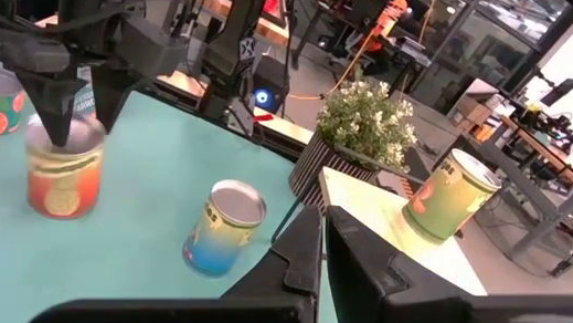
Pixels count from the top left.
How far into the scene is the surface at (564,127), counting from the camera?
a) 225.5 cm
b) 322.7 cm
b) 322.7 cm
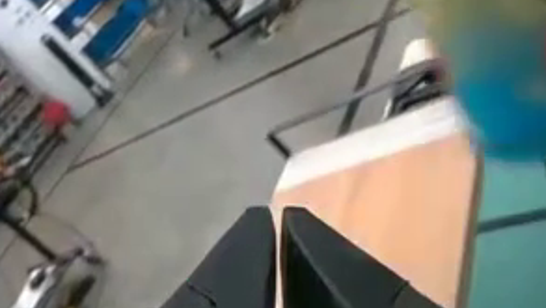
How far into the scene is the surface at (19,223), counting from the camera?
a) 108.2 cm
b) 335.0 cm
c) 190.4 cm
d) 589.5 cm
b) 335.0 cm
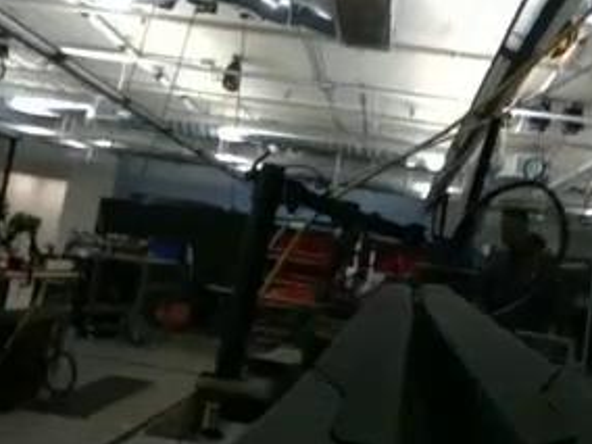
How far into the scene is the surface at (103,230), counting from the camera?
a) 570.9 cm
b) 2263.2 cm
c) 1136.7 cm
a) 570.9 cm
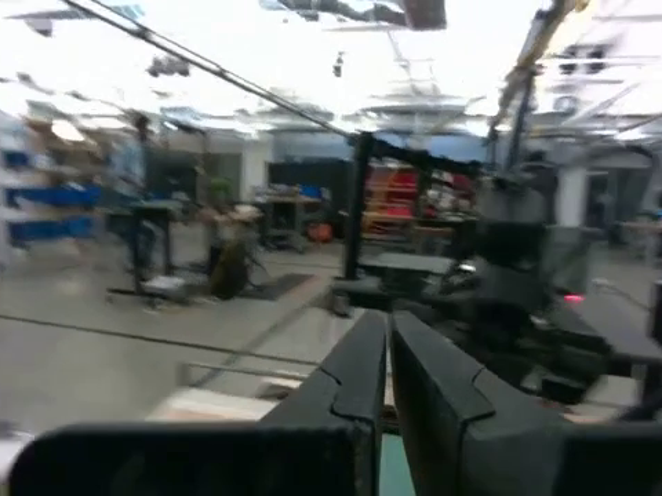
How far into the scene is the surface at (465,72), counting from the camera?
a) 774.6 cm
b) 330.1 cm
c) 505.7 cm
c) 505.7 cm
